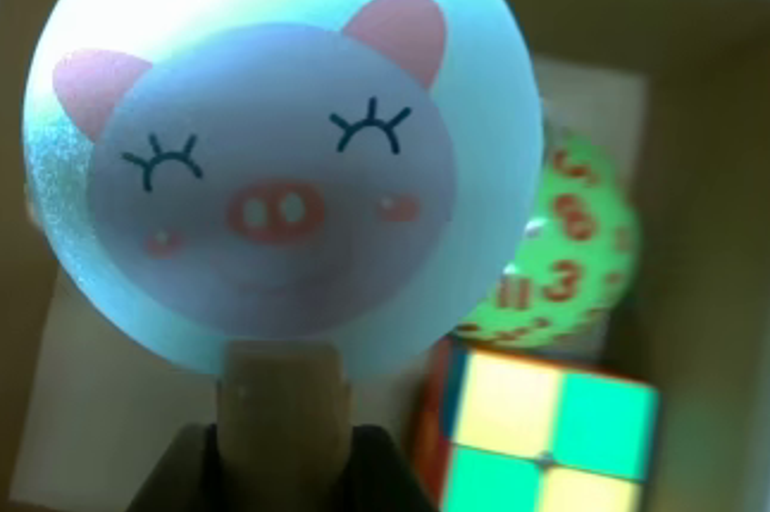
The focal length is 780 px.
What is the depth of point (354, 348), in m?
0.087
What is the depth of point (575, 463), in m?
0.198
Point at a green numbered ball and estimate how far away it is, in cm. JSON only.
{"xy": [568, 272], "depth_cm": 19.1}
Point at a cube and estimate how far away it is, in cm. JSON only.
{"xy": [532, 439], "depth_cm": 19.9}
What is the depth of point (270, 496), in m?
0.082
